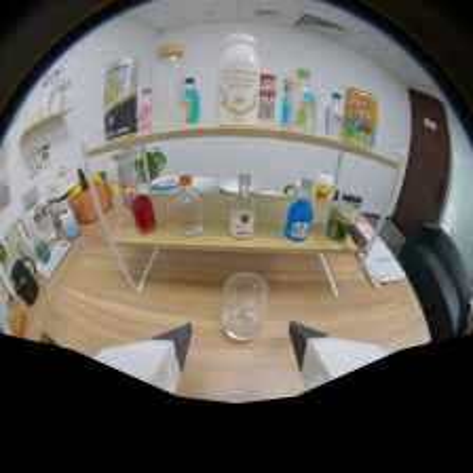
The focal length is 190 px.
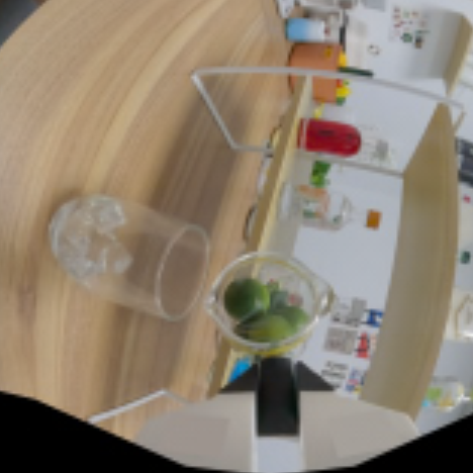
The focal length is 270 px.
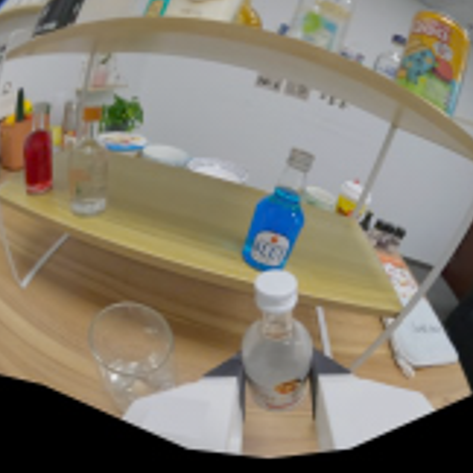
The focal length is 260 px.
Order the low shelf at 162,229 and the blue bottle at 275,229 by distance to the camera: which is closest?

The blue bottle.

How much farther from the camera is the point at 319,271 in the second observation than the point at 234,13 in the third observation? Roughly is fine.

72 in.

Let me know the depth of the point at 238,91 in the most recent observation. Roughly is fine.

About 67 in.

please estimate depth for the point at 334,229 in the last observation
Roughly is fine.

About 12 in.

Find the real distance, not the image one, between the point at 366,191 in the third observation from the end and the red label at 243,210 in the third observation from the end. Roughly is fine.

About 103 in.

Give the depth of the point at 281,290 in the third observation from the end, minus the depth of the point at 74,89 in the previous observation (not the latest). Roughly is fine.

9 in.

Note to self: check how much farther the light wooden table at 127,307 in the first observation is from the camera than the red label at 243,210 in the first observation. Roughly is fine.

About 3 in.

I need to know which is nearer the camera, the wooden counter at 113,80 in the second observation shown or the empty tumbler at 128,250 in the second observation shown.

The empty tumbler.

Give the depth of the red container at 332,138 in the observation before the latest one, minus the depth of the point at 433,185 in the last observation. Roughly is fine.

-62 in.

